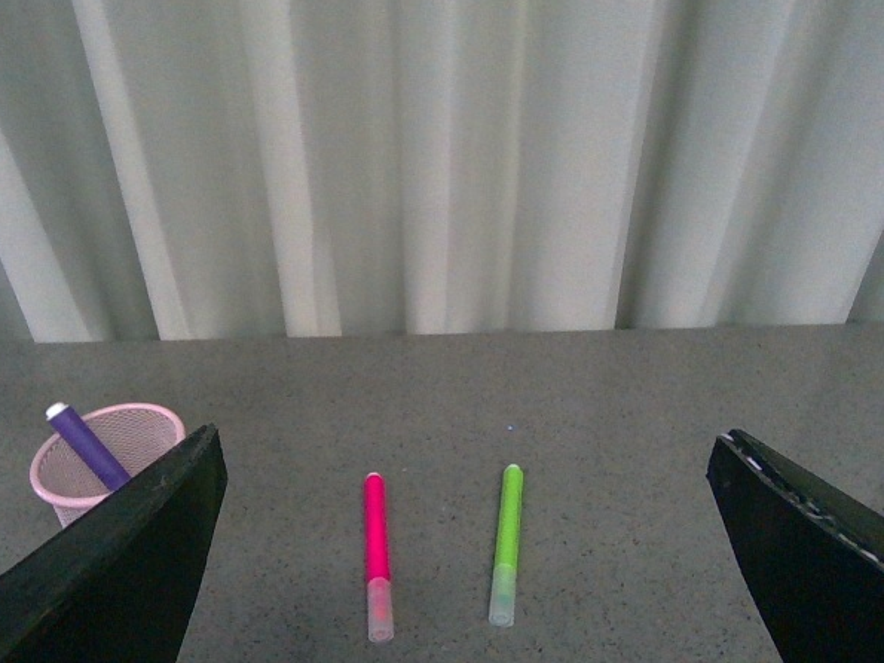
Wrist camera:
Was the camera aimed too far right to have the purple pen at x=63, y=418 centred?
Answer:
yes
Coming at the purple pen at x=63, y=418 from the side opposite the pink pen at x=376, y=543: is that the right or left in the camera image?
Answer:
left
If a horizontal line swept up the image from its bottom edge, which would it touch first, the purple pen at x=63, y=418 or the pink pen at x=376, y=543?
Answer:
the pink pen
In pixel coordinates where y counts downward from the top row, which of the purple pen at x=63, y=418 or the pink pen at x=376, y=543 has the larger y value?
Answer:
the pink pen
